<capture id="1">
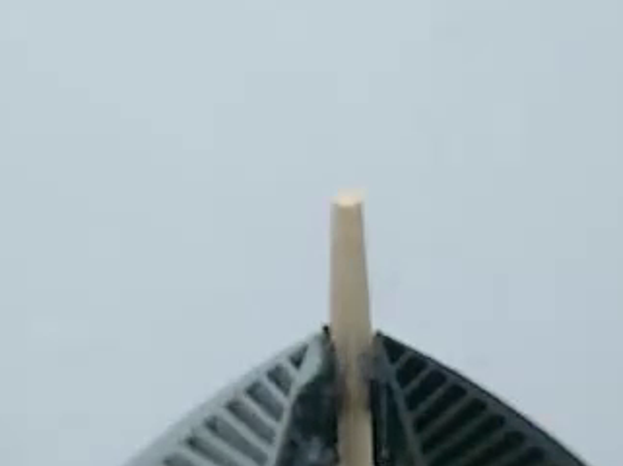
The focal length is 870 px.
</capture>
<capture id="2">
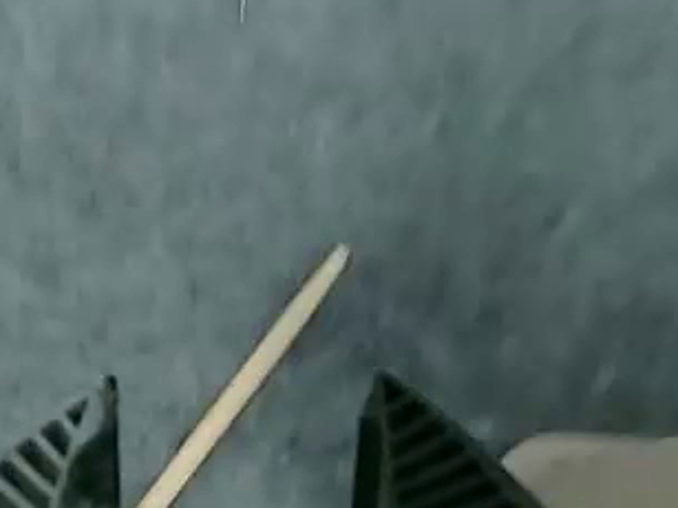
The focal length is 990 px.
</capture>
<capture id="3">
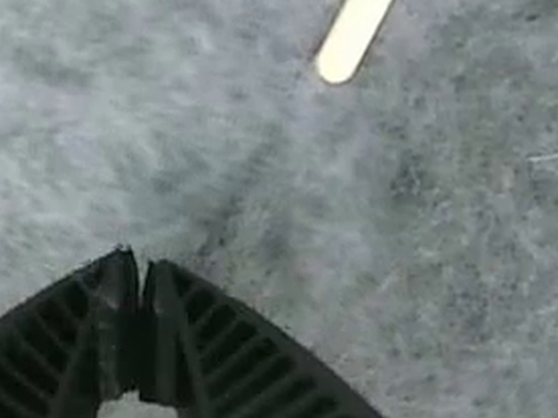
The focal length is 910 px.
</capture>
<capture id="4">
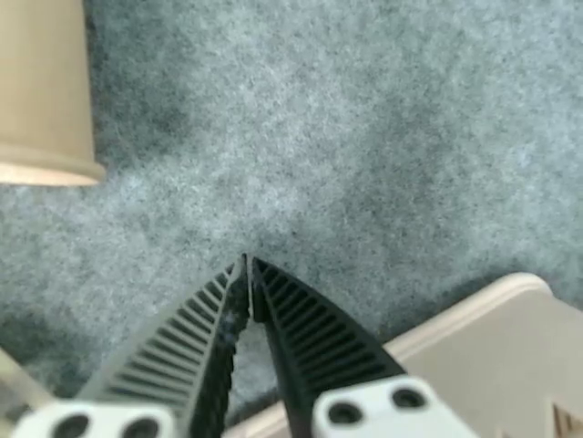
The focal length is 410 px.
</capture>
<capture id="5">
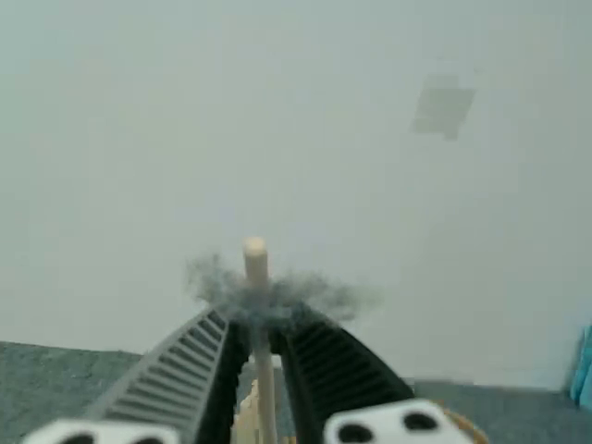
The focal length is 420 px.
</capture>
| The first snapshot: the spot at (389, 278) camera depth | 0.457m |
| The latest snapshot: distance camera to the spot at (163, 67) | 0.364m |
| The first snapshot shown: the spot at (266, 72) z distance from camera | 0.422m |
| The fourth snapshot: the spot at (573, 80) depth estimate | 0.150m |
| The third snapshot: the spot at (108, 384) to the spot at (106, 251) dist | 0.023m |
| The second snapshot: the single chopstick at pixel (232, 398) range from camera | 0.225m |
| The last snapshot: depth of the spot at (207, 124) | 0.390m |
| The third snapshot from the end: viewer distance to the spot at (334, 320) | 0.142m |
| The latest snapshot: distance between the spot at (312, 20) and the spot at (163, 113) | 0.155m |
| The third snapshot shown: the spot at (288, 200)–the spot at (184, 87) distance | 0.023m |
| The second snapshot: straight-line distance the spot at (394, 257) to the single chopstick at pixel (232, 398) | 0.051m |
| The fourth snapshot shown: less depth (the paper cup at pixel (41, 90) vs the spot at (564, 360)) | the paper cup at pixel (41, 90) |
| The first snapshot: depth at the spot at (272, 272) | 0.460m |
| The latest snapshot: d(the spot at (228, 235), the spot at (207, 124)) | 0.118m |
